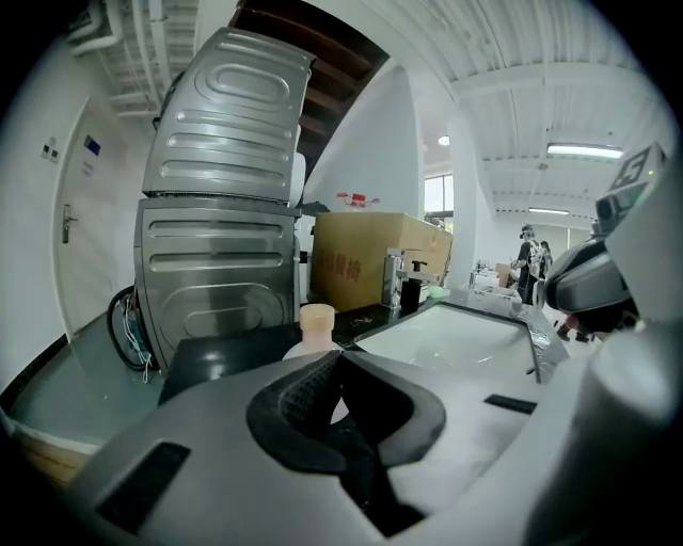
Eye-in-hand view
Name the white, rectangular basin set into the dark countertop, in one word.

Sink

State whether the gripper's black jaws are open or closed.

Partly open

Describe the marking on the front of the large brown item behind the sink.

Red Chinese characters

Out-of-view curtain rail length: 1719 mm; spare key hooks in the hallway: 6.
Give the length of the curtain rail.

The curtain rail is 1719 mm long.

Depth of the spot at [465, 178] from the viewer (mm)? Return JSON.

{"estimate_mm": 1289}

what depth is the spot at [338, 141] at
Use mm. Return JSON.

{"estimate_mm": 1498}

